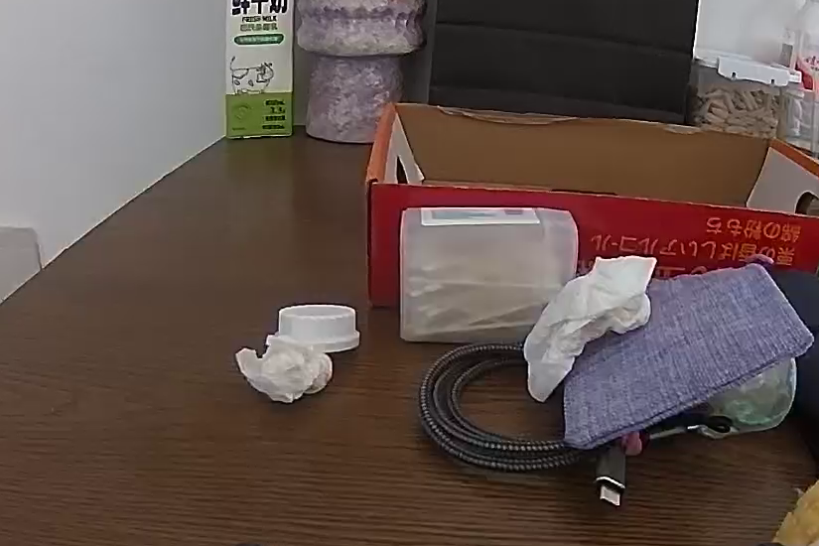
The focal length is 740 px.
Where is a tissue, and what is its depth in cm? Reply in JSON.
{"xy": [607, 300], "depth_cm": 30.6}
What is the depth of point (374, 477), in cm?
28.2
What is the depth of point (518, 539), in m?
0.260
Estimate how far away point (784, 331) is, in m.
0.261
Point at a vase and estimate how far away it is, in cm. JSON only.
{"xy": [358, 0], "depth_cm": 64.5}
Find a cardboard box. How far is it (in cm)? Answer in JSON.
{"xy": [723, 214], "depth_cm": 37.9}
